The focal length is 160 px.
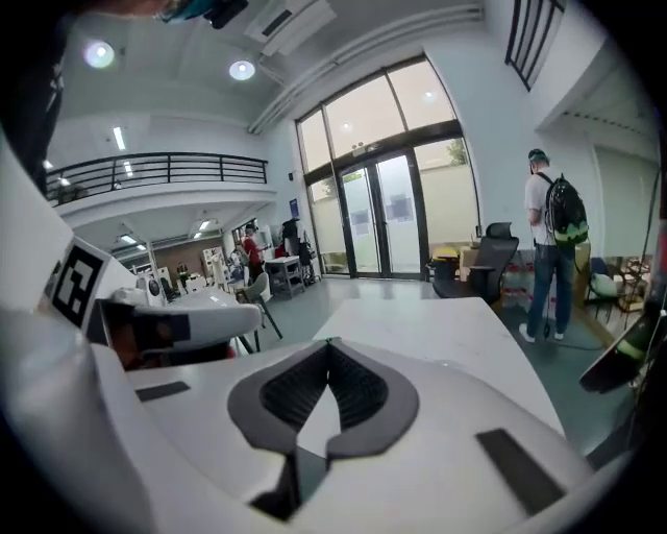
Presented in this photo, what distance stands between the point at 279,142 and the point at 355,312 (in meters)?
4.797

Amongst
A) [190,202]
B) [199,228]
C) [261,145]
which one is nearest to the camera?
[190,202]

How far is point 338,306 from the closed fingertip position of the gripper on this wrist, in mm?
2466

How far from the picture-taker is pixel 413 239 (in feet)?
8.857

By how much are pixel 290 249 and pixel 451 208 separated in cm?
340.6

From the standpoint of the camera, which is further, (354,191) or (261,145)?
(261,145)

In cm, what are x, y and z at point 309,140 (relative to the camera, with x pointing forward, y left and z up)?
(344.2, 56.3, 316.9)

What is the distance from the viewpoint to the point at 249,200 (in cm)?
368.8

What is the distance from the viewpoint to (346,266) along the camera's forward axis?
377.6cm

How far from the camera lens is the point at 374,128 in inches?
98.68

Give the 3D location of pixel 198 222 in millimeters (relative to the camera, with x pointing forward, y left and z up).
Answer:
(4321, 4480, 1366)

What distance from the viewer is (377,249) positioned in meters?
3.148

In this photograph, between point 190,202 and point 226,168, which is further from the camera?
point 226,168

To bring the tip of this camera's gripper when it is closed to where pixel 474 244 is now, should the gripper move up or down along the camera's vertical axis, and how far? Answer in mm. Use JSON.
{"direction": "up", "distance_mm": 305}

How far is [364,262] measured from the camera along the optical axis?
3.444m

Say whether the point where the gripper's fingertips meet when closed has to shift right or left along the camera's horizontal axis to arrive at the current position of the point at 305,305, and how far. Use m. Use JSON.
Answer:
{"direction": "left", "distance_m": 0.434}

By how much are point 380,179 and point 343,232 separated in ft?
4.443

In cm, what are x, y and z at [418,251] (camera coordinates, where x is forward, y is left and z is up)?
(269.7, -162.6, 20.7)

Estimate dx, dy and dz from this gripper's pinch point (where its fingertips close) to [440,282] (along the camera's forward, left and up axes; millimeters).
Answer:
(1423, -1218, -159)

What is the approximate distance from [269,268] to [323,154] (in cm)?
297.8

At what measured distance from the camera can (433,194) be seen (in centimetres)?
229.4

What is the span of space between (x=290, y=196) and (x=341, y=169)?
1.489 m

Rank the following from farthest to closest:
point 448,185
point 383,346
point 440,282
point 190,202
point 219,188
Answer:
point 219,188
point 190,202
point 448,185
point 440,282
point 383,346

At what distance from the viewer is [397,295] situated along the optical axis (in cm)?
243.8

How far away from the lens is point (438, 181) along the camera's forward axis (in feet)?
7.165

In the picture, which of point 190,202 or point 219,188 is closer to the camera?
point 190,202

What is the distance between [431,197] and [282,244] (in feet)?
11.068
